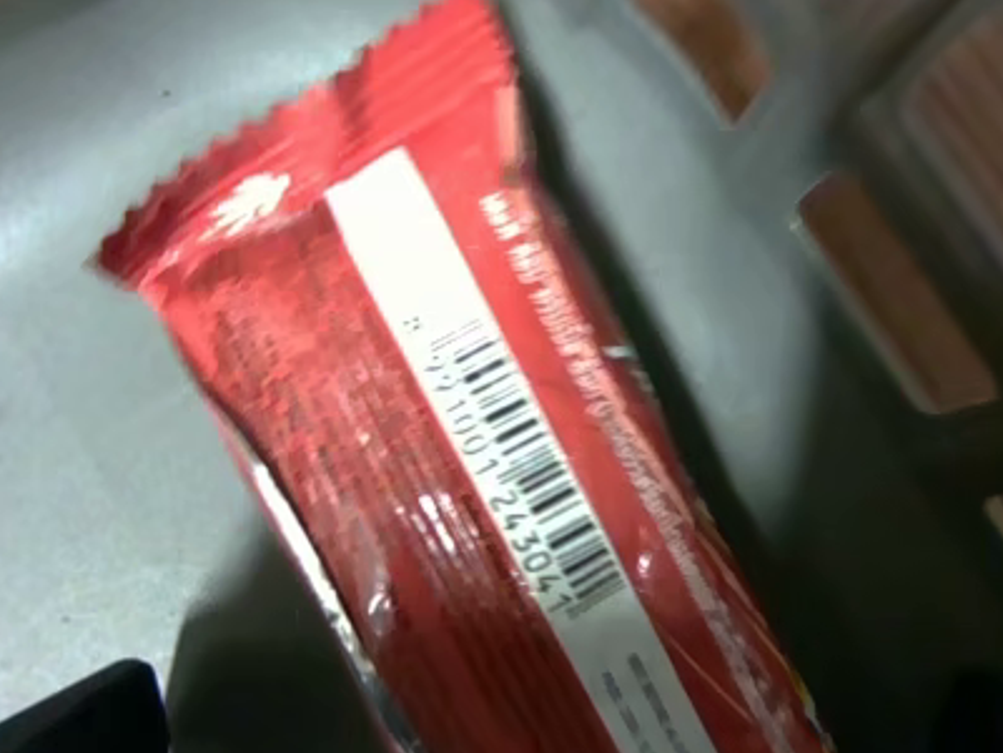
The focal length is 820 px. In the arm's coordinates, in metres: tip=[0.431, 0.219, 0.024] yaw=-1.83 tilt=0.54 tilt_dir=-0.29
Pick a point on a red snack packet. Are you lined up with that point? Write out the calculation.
Red snack packet: at (352, 262)
Where the gripper would land: (537, 711)
Offset right in the image ~ -0.020 m
Offset up in the image ~ 0.048 m
Image right, in the arm's axes = (cos(yaw), sin(yaw)) = (cos(-1.83), sin(-1.83)) = (-0.256, -0.967)
Image up, in the arm's axes = (-sin(yaw), cos(yaw)) = (0.967, -0.256)
Move = offset right * image right + offset up * image up = -0.020 * (-0.256, -0.967) + 0.048 * (0.967, -0.256) = (0.052, 0.007) m
Target = tip + move = (0.431, 0.219) + (0.052, 0.007) = (0.483, 0.226) m
Length of the move = sqrt(0.052**2 + 0.007**2) = 0.052 m
Lined up (within 0.02 m)? 0.052 >= 0.02, so no
